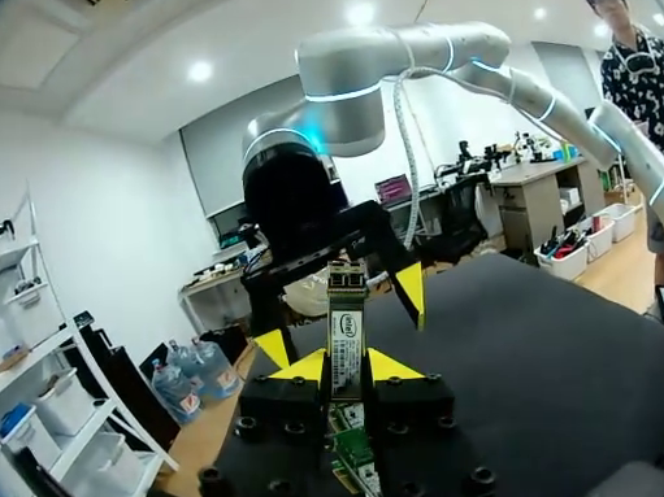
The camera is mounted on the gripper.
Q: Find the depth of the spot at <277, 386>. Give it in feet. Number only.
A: 0.3
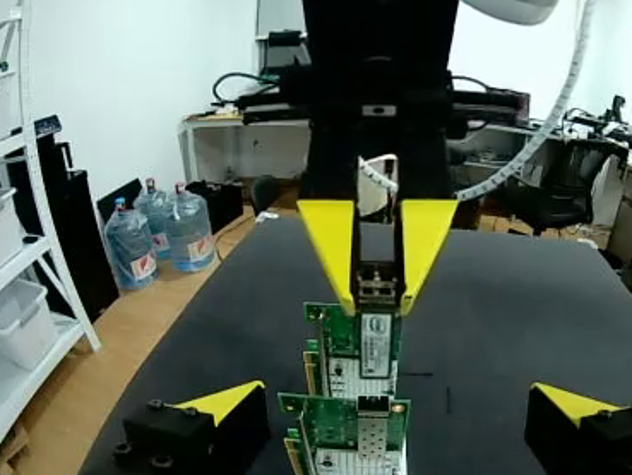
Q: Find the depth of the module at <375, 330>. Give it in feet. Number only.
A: 0.4
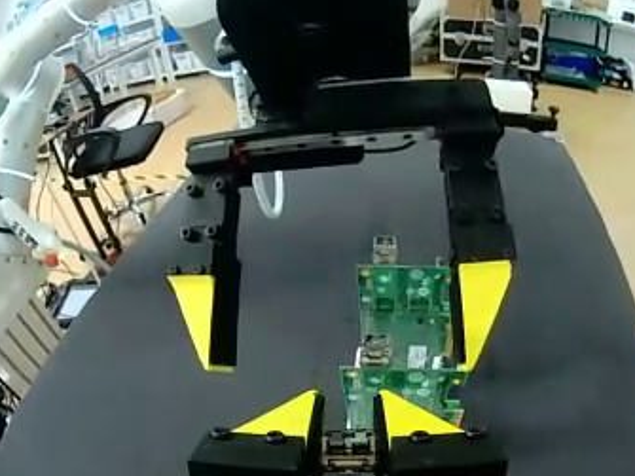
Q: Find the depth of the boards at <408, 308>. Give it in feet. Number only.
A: 0.9
